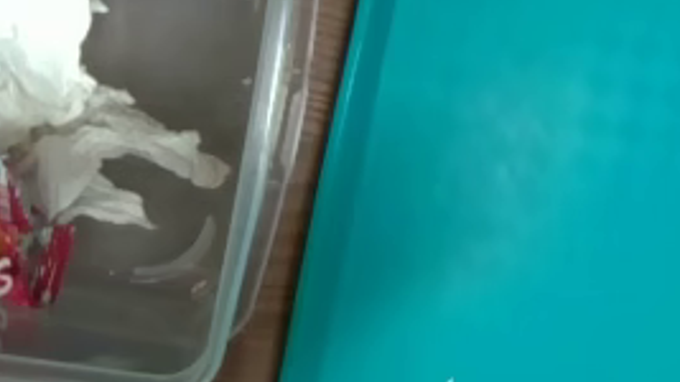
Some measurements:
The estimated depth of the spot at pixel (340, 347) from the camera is 0.354 meters.
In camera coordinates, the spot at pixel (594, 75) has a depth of 0.345 meters.
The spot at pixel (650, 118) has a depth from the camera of 0.347 meters.
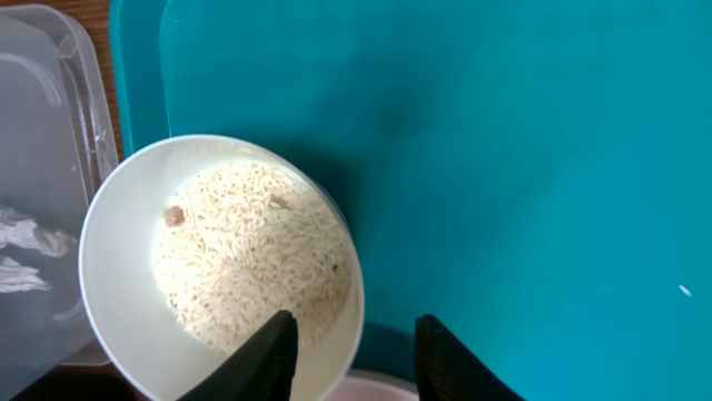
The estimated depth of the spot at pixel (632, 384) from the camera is 0.166 meters.
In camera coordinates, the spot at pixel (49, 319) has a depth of 0.206 meters.
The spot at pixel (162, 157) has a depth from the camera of 0.149 meters.
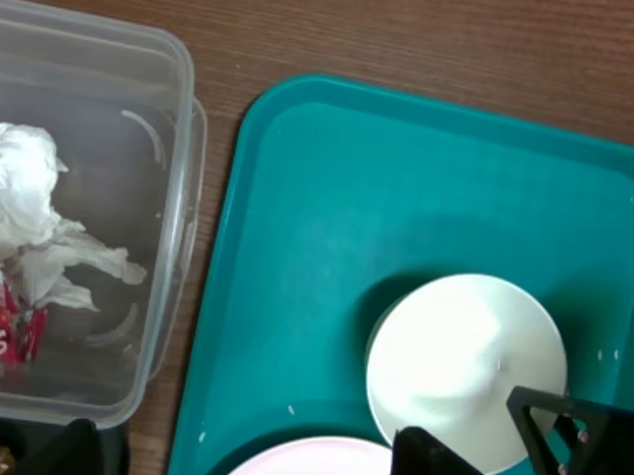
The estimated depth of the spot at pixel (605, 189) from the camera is 0.393 meters.
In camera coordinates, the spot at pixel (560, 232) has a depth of 0.386 meters.
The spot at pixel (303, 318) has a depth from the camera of 0.352 meters.
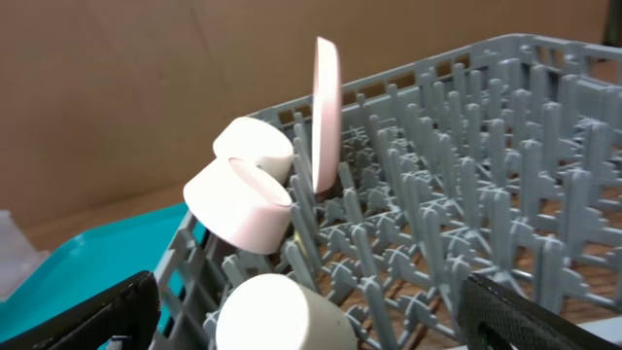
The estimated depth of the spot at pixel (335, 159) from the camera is 0.317 meters.
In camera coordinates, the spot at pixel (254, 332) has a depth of 0.169 meters.
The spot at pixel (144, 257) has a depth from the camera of 0.462 meters.
